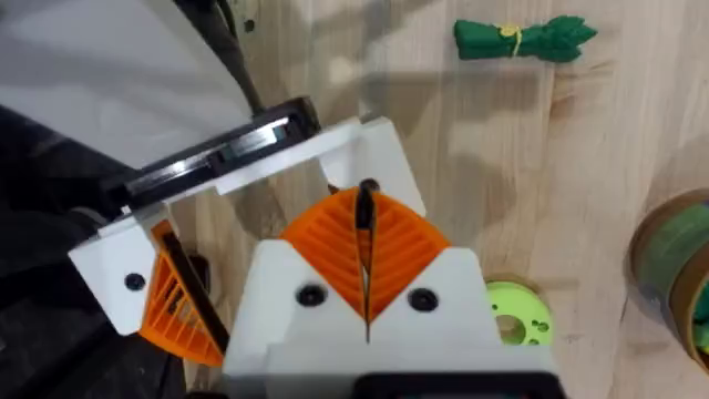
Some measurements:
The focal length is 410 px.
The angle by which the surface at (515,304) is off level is 6°.
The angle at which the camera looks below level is 73°.
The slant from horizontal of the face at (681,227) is 85°.
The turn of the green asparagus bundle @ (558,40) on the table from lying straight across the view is 0°.
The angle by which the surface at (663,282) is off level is 82°.
